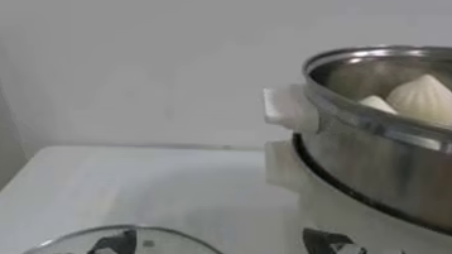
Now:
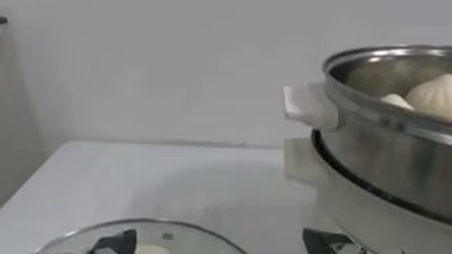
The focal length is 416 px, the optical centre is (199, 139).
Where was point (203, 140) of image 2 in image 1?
[186, 143]
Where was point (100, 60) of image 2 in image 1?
[79, 62]
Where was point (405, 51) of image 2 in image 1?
[386, 51]
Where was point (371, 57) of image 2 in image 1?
[352, 58]
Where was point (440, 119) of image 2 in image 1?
[420, 123]
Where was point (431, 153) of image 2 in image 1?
[411, 157]
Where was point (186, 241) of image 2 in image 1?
[167, 249]
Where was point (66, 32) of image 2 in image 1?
[43, 34]
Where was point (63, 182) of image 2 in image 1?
[42, 188]
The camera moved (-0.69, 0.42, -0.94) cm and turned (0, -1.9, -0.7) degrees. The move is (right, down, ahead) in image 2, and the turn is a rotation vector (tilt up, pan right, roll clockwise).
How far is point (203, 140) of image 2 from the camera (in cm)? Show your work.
Same point in image 1: (186, 143)
Lens distortion: small
With the camera's turn undone = (186, 143) rotated by (0, 1.9, 0.7) degrees = (200, 143)
Parallax in x = 200 - 203 = -3 px, too small to triangulate
Depth: about 75.2 cm
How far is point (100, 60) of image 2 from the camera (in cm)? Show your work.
Same point in image 1: (79, 62)
Lens distortion: small
With the camera's turn undone = (79, 62) rotated by (0, 1.9, 0.7) degrees = (95, 61)
Parallax in x = 95 - 100 = -5 px, too small to triangulate
Depth: about 71.1 cm
